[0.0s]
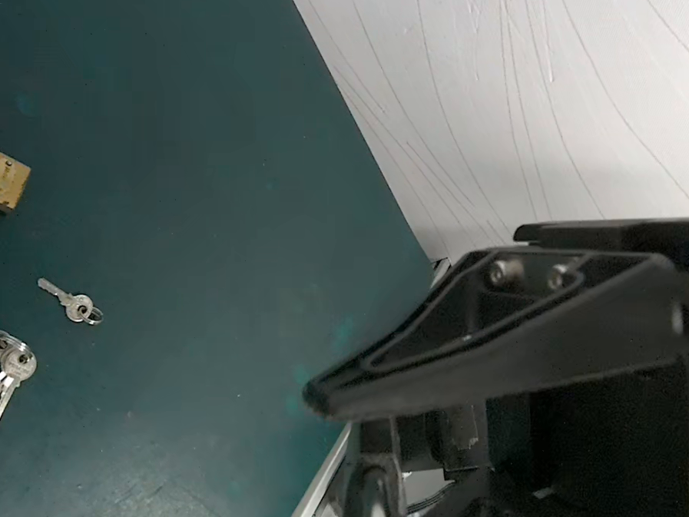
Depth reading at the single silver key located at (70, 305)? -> 13.0 inches
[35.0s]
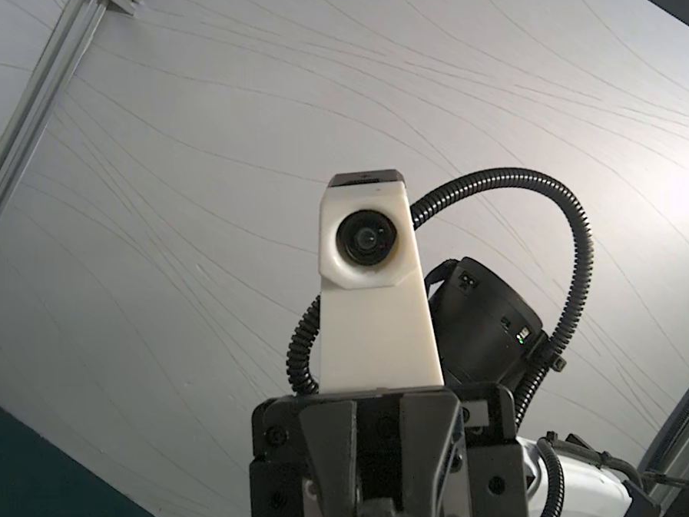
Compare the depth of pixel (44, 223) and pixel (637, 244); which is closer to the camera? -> Pixel (637, 244)
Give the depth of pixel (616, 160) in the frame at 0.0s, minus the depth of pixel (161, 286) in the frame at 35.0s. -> -7.3 inches
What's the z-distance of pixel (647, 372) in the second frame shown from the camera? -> 27.5 inches
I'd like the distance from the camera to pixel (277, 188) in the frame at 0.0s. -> 20.3 inches
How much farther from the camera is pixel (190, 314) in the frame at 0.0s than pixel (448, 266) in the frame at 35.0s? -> 4.7 inches
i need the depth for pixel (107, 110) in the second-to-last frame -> 15.5 inches
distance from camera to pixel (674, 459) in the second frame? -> 26.7 inches
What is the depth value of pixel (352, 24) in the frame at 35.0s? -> 28.9 inches
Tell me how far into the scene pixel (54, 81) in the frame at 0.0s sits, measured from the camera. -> 14.5 inches
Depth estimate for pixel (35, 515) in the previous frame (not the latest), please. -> 11.3 inches
